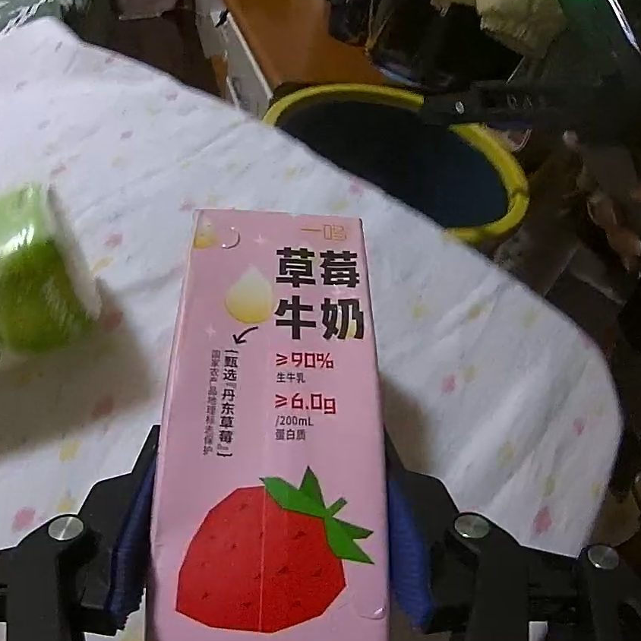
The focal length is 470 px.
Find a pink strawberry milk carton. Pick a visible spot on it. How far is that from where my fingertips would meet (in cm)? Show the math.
Where the fingertips would meet: pixel (259, 447), depth ≈ 13.1 cm
Pink strawberry milk carton: pixel (273, 417), depth ≈ 9.9 cm
Ahead = object depth − fingertip depth = 9.9 − 13.1 = -3.2 cm
Right of the fingertips ≈ 0.3 cm
Down from the fingertips ≈ -1.5 cm
Straight-line distance = √(ahead² + right² + down²) = √((-3.2)² + 0.3² + (-1.5)²) = 3.5 cm
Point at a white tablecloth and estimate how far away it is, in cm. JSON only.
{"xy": [113, 128], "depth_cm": 27.4}
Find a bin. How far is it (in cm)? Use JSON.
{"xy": [493, 159], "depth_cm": 39.1}
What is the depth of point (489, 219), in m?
0.38
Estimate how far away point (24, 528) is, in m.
0.14
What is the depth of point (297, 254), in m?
0.12
